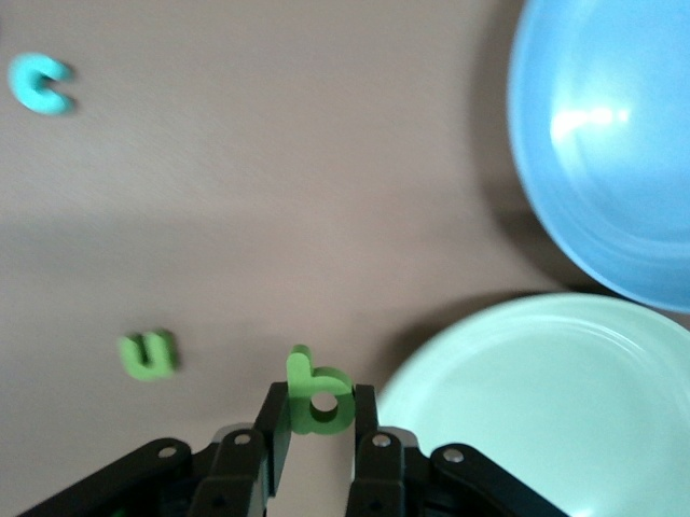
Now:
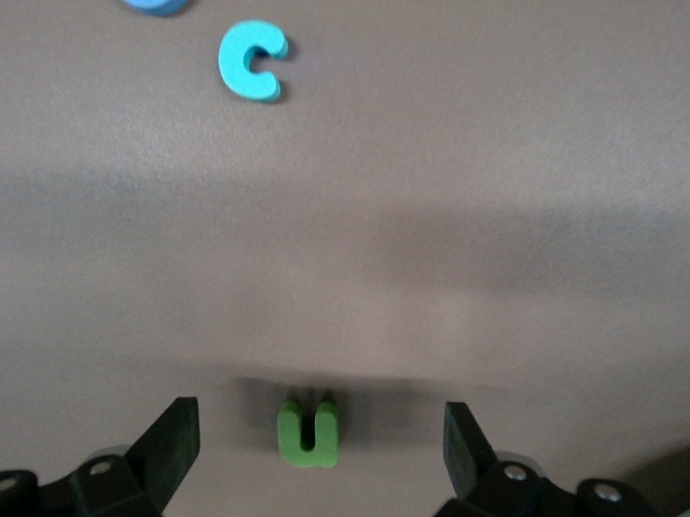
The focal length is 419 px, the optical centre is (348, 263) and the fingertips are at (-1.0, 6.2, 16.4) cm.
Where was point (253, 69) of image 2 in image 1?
[40, 90]
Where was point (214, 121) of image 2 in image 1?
[25, 133]
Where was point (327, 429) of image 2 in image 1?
[159, 348]
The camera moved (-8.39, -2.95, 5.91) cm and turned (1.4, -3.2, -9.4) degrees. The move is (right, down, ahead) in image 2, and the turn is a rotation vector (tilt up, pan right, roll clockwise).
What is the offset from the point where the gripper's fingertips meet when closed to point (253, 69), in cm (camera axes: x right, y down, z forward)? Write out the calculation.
In image 1: (40, 90)
Lens distortion: small
Corrected for the turn = (40, 90) rotated by (-1.4, 3.2, 9.4) degrees = (107, 64)
Parallax in x = 107 - 253 = -146 px
Pixels from centre = 107 - 348 = -241 px
Depth = (focal length * move right - pixels from centre * move ahead) / parallax = (419 * (-8.39) - (-241) * 5.91) / (-146) = (-3515.41 - (-1424.31)) / (-146) = -2091.1 / (-146) = 14.3 cm
Right of the camera = (x - centre x) * depth / focal length = (253 - 348) * 14.3 / 419 = -3.2 cm
Down from the camera = (y - centre y) * depth / focal length = (69 - 263) * 14.3 / 419 = -6.6 cm
Offset = (right, down, depth) - fingertips = (-3.2, -6.6, 14.3) - (-1.0, 6.2, 16.4) = (-2.2, -12.8, -2.1) cm
Is that point where the fingertips would close? no
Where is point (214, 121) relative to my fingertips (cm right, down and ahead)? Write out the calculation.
In image 1: (25, 133)
Lens distortion: small
Corrected for the turn = (25, 133) rotated by (-1.4, 3.2, 9.4) degrees = (86, 102)
Parallax in x = 86 - 214 = -128 px
Pixels from centre = 86 - 348 = -262 px
Depth = (focal length * move right - pixels from centre * move ahead) / parallax = (419 * (-8.39) - (-262) * 5.91) / (-128) = (-3515.41 - (-1548.42)) / (-128) = -1966.99 / (-128) = 15.4 cm
Right of the camera = (x - centre x) * depth / focal length = (214 - 348) * 15.4 / 419 = -4.9 cm
Down from the camera = (y - centre y) * depth / focal length = (121 - 263) * 15.4 / 419 = -5.2 cm
Offset = (right, down, depth) - fingertips = (-4.9, -5.2, 15.4) - (-1.0, 6.2, 16.4) = (-3.9, -11.4, -1.0) cm
Is that point where the fingertips would close? no
